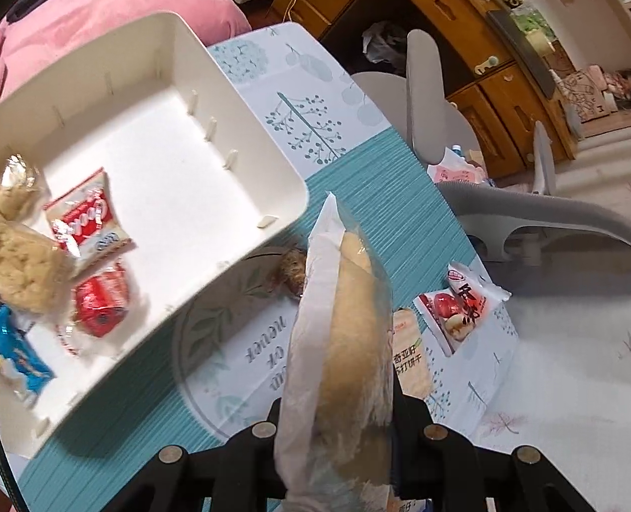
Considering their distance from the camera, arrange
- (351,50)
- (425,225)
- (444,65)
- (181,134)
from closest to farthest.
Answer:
(181,134) → (425,225) → (444,65) → (351,50)

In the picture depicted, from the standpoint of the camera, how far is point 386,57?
44.22 inches

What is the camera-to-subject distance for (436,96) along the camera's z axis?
0.388m

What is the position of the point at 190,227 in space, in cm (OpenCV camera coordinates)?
(-11.2, -2.7, 26.2)

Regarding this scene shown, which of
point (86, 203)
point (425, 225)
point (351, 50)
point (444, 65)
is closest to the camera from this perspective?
point (86, 203)

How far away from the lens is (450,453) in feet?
0.197

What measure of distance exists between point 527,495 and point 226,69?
0.404 m

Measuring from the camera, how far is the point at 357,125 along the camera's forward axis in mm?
361

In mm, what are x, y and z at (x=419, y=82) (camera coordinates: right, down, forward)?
(140, -255, 376)

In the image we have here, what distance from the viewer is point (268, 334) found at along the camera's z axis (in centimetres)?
27.8

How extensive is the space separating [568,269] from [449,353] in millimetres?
319

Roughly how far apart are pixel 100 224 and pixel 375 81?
2.243 ft

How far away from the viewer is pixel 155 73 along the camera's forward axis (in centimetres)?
25.5

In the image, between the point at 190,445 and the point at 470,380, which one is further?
the point at 470,380

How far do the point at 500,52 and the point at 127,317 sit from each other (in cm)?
102.2

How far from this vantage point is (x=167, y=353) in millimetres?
236

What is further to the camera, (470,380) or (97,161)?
(470,380)

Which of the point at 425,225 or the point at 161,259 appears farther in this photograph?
the point at 425,225

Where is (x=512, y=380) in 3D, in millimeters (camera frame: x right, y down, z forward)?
(337, 206, 421)

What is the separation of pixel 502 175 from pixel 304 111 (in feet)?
2.864

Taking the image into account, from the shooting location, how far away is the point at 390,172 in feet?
1.219

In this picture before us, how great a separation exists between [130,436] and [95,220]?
18.8cm

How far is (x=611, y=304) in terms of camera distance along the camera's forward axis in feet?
0.968
